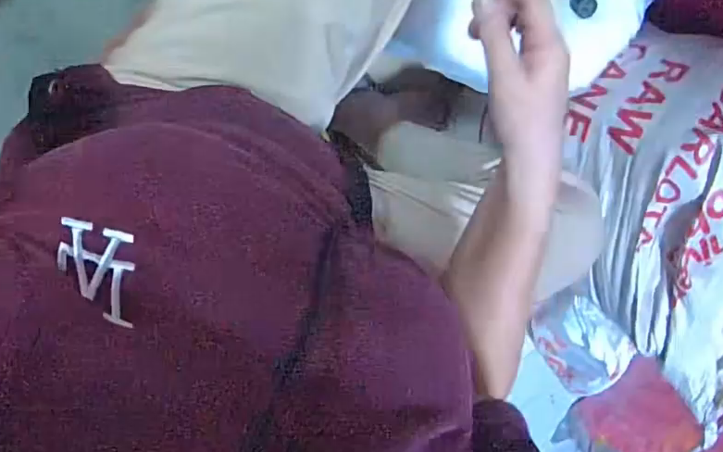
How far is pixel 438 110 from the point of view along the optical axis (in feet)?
2.643

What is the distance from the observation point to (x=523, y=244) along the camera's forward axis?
392mm

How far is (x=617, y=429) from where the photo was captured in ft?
4.609

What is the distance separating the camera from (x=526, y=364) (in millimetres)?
1480

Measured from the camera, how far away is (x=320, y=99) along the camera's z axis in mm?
465

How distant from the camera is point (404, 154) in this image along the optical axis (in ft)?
2.462

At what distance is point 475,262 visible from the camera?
0.418 meters

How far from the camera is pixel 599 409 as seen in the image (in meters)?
1.459
